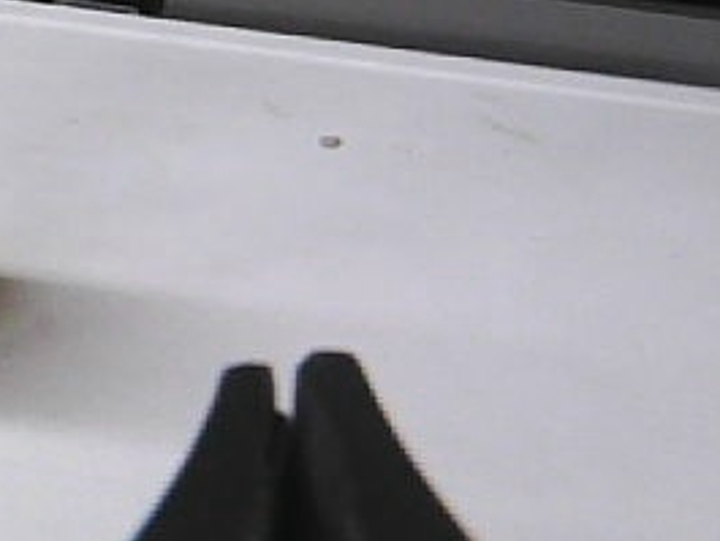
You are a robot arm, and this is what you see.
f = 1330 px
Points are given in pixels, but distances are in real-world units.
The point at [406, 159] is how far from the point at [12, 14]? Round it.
Somewhere around 8 in.
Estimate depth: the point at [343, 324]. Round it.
Roughly 17 in from the viewpoint.
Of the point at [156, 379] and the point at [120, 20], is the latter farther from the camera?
yes
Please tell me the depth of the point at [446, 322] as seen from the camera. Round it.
Its depth is about 17 in.
